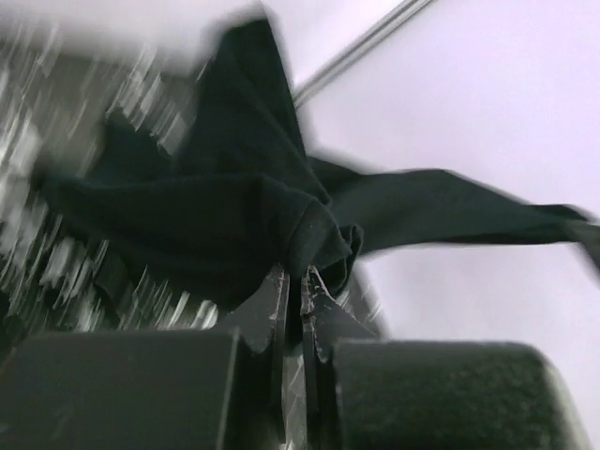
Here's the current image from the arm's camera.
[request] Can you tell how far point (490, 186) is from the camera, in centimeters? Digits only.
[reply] 70.3
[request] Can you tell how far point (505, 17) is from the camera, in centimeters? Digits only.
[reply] 64.1
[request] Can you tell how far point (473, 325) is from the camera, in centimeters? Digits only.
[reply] 76.9
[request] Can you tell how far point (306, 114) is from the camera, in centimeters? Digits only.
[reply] 91.6
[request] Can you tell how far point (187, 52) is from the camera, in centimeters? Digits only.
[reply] 61.0
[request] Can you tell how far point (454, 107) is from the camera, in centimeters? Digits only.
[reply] 71.9
